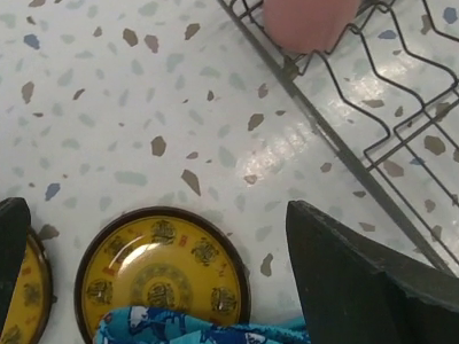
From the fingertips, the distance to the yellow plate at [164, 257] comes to 10 inches.
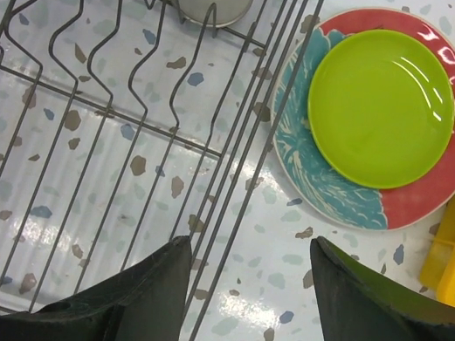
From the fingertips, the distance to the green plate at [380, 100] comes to 10 inches.
